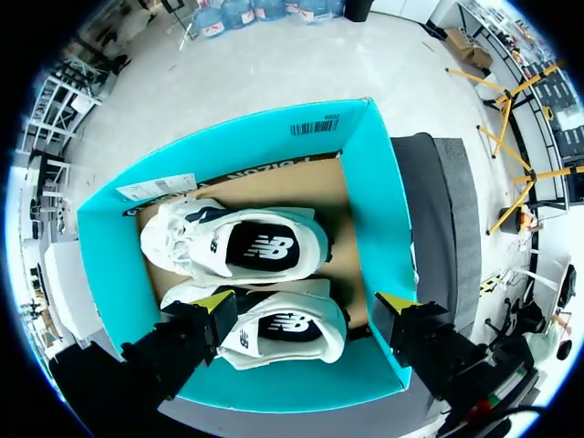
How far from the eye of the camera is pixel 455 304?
0.277m

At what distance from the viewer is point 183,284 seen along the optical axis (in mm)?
239

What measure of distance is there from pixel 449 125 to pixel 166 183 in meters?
1.686

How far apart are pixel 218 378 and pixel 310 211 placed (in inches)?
10.81

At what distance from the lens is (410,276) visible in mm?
125

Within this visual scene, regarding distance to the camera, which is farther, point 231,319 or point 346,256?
point 346,256

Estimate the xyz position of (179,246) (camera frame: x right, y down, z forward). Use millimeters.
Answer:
(-146, 26, 187)

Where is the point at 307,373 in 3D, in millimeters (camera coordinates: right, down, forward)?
(3, 190, 191)

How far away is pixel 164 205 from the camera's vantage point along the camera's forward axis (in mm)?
192

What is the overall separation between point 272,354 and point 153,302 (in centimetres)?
26.5

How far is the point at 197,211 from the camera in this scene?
0.202m

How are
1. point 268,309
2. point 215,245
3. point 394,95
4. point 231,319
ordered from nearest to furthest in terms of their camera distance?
point 231,319 → point 215,245 → point 268,309 → point 394,95

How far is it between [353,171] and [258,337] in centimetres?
24.8

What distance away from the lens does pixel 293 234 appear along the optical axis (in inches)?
8.88

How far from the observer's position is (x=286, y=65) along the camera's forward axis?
1.022 m

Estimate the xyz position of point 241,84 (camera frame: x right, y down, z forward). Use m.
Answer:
(-0.453, -0.987, 1.029)

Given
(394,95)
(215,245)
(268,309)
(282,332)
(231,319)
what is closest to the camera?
(231,319)

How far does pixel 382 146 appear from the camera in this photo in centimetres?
12.6

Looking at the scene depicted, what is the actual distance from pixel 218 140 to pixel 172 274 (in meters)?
0.268

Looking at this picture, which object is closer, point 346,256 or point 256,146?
point 256,146

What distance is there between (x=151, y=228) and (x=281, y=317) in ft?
0.745

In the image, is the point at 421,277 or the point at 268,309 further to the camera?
the point at 421,277

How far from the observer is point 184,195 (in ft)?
0.889
